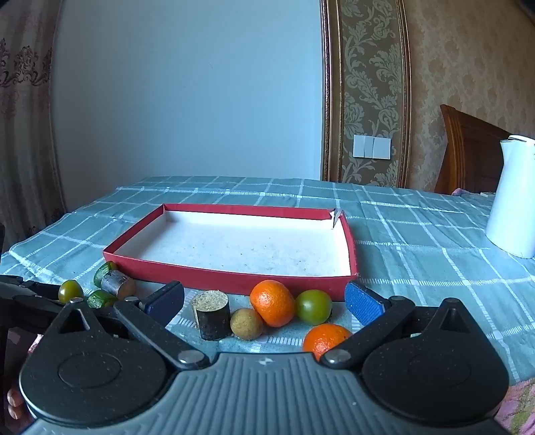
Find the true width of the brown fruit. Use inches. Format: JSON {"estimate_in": 1.2}
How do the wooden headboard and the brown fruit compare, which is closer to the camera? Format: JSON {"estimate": "brown fruit"}
